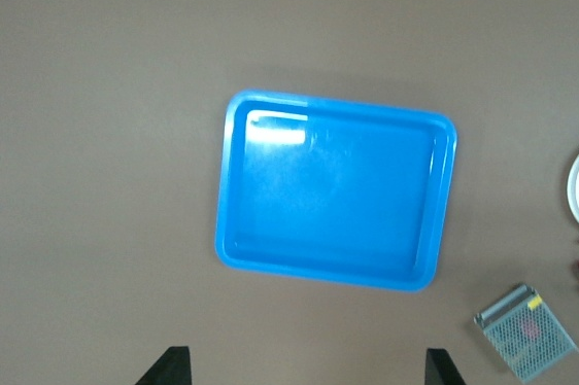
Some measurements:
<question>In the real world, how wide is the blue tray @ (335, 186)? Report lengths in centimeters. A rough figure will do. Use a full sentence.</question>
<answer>The blue tray @ (335, 186) measures 33 cm across.</answer>
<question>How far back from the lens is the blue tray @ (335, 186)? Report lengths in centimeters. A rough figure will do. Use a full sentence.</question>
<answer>The z-distance from the camera to the blue tray @ (335, 186) is 61 cm.</answer>
